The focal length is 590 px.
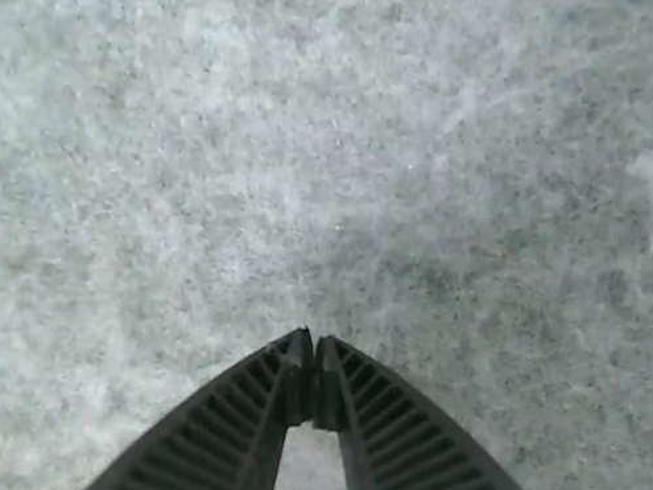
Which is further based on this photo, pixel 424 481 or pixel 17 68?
pixel 17 68

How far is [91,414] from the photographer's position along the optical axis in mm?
143

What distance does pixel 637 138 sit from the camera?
131 mm

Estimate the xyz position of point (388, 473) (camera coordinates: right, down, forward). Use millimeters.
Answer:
(9, 34, 89)

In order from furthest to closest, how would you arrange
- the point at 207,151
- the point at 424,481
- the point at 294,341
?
1. the point at 207,151
2. the point at 294,341
3. the point at 424,481

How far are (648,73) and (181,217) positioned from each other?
0.369 feet

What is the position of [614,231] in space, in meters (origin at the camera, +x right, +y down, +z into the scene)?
(0.064, -0.003, 0.130)

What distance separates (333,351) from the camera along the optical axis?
0.118 meters

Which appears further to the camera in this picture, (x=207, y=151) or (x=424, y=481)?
(x=207, y=151)

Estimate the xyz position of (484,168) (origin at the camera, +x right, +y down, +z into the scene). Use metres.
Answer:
(0.036, -0.018, 0.135)

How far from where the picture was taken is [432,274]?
13.5 centimetres

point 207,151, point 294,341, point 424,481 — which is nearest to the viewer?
point 424,481

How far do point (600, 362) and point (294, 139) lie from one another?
86 millimetres

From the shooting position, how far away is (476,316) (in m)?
0.133

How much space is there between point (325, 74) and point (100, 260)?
0.228ft

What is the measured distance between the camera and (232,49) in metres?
0.146

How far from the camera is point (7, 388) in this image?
14.6cm

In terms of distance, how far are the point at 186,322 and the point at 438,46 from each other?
0.088 meters

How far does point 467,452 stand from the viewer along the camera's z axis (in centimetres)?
9.1

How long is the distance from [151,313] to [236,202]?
33mm

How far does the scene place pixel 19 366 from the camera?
14.6cm
